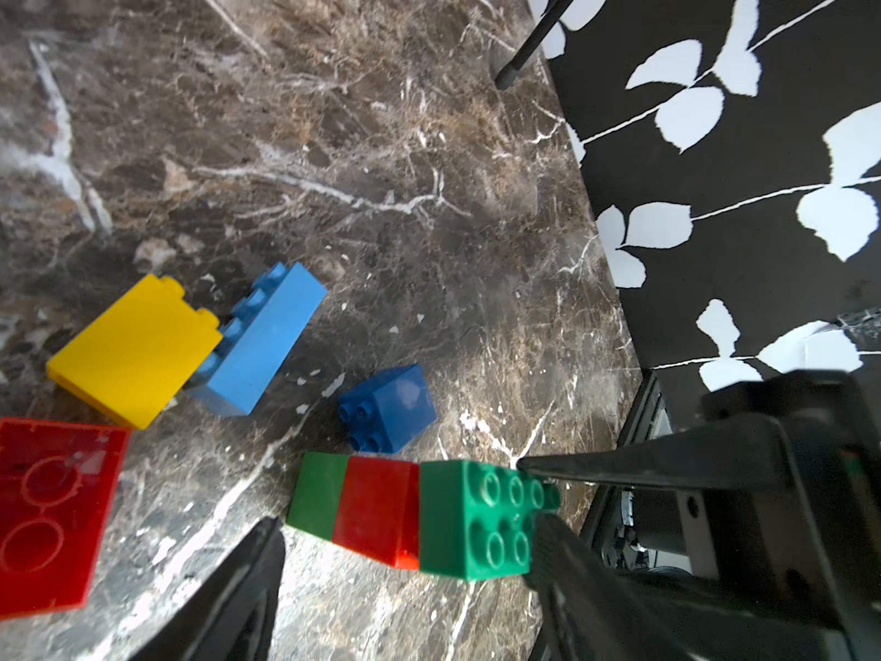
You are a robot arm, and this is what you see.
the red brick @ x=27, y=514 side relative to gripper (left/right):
left
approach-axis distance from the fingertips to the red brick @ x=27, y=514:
1.0 cm
